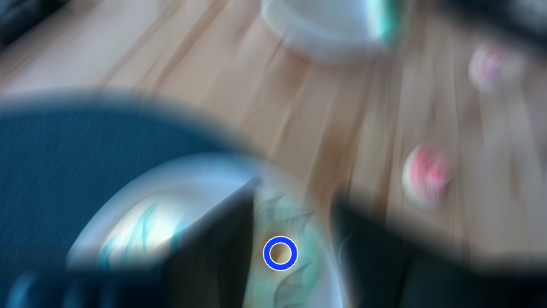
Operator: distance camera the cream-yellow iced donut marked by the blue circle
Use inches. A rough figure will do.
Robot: 9 in.
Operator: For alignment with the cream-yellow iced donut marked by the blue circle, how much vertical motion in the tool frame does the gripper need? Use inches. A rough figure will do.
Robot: Down: 4 in.
